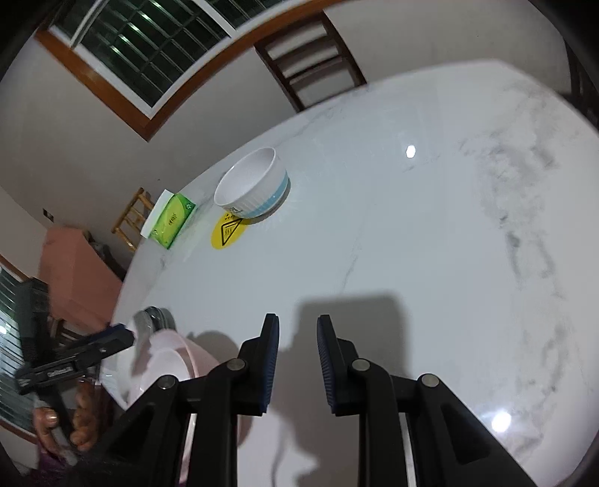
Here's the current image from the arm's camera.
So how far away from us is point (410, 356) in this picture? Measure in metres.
0.142 m.
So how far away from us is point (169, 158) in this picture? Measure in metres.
1.154 m.
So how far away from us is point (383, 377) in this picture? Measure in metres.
0.070 m.
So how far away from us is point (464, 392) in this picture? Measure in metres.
0.105 m.
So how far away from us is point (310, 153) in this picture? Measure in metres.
0.354 m.
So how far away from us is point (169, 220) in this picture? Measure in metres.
0.487 m.
